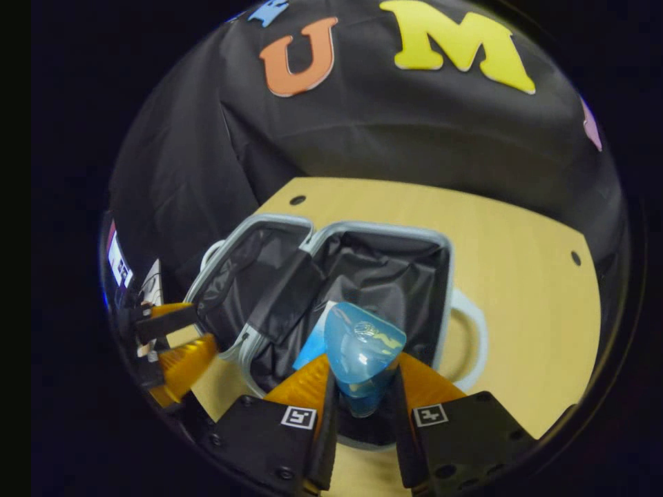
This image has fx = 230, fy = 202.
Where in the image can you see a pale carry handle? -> (473, 345)
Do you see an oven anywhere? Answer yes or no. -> No.
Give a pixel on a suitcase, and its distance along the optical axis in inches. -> (441, 317), 9.0 in
